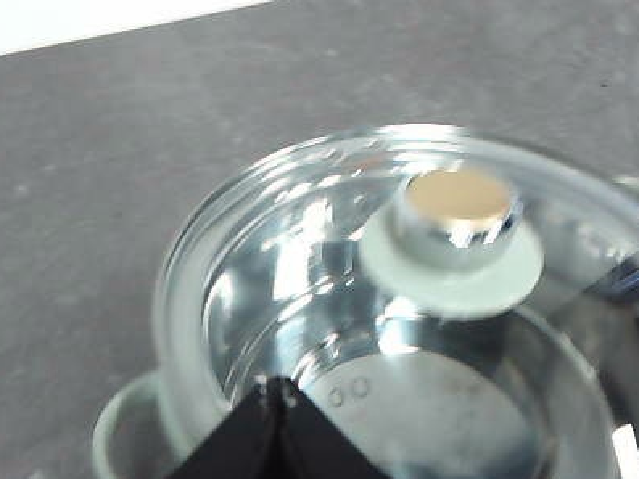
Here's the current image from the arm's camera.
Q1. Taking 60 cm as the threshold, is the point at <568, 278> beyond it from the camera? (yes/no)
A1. No.

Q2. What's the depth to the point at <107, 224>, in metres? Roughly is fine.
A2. 0.55 m.

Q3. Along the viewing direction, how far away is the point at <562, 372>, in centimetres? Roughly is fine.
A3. 42 cm.

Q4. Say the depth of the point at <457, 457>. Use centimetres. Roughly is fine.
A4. 41 cm.

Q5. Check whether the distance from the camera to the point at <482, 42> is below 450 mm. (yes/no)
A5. No.

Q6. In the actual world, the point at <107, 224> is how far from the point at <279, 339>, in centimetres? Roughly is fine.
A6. 21 cm.

